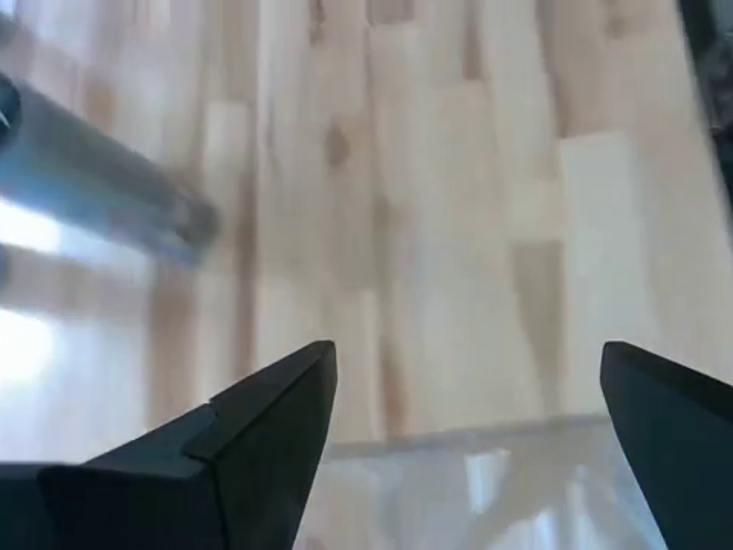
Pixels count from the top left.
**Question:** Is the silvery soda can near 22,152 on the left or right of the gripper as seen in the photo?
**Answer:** Left

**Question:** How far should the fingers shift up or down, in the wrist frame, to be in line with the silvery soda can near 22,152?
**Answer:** 3.3 cm up

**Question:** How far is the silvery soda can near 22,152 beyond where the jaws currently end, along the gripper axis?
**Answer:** Approx. 13.6 cm

